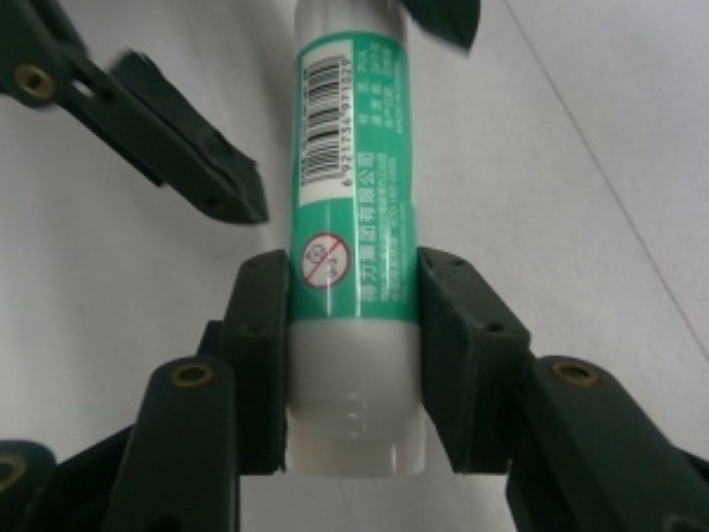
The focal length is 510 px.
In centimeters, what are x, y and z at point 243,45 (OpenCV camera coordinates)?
(-3.5, -6.9, 15.8)

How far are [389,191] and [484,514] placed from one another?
86mm

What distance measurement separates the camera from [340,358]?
0.243ft

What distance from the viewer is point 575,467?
0.184ft

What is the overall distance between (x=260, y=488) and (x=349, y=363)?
0.074 metres

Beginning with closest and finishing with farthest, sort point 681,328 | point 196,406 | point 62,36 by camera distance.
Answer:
point 196,406 < point 62,36 < point 681,328

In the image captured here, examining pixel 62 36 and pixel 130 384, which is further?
pixel 130 384

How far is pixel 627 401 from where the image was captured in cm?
6.7

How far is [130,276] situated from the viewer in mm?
145

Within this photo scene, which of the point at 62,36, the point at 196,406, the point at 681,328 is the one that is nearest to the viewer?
the point at 196,406

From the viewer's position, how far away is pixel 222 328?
0.069 m

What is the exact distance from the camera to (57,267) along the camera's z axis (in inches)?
5.80

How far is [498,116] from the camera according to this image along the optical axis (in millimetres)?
146

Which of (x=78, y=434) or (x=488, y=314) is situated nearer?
(x=488, y=314)

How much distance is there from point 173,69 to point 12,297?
0.087m

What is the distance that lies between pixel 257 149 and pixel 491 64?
71mm

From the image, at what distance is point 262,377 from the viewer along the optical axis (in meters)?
0.068

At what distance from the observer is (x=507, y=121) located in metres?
0.145

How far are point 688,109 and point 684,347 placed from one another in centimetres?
6.2

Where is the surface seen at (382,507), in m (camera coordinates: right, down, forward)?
(0.007, 0.059, 0.126)

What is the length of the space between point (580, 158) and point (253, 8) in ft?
0.356

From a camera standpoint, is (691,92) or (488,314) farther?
(691,92)

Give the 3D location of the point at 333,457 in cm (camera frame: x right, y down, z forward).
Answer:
(-0.3, 2.8, 7.5)
